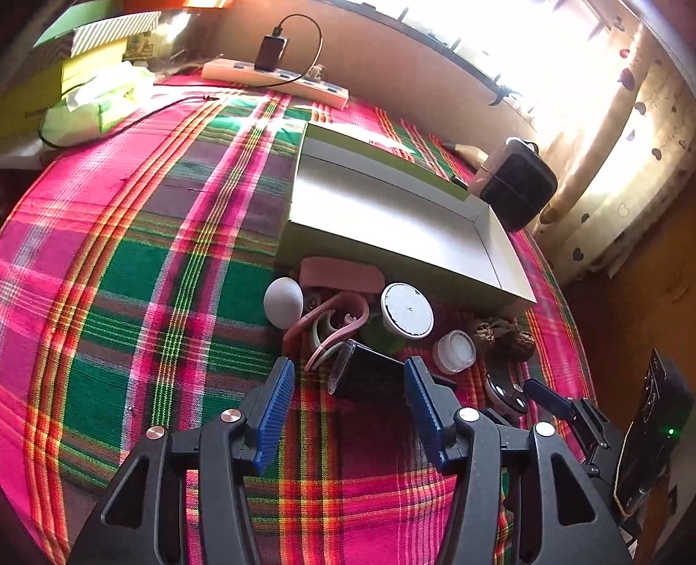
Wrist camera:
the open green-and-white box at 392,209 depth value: 0.244 m.
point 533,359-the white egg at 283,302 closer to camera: The white egg at 283,302.
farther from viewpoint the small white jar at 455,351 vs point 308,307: The small white jar at 455,351.
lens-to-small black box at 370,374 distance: 0.120 m.
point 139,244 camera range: 0.123 m.
